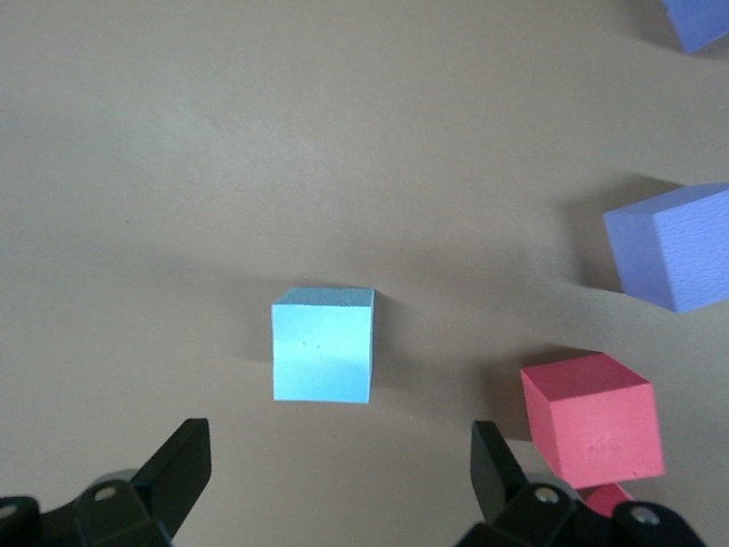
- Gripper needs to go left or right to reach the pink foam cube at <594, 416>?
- right
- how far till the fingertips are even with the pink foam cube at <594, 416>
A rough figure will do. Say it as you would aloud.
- ten centimetres
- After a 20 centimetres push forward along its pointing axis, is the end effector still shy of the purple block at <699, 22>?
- nope
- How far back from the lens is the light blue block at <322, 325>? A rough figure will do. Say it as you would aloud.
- twenty-six centimetres
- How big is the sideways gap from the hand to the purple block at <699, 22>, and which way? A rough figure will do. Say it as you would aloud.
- right twenty-one centimetres
